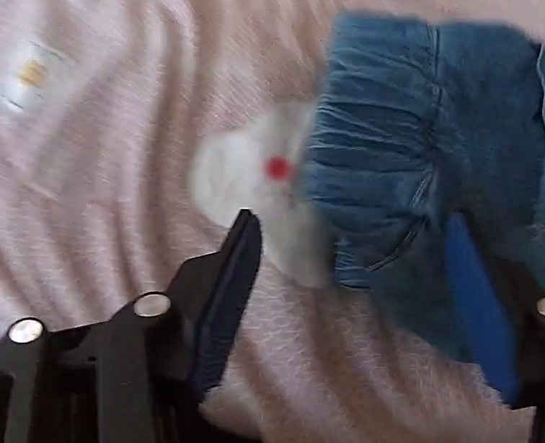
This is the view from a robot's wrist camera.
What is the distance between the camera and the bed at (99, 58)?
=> 17.3 cm
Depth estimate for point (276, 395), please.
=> 15.4 cm
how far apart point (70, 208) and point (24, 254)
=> 2.5 cm
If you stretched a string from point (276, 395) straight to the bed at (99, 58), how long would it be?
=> 15.1 cm
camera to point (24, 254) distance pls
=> 14.3 cm
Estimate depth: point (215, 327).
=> 8.6 cm
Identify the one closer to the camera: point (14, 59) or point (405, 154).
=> point (405, 154)
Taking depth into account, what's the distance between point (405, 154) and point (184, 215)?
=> 8.4 cm
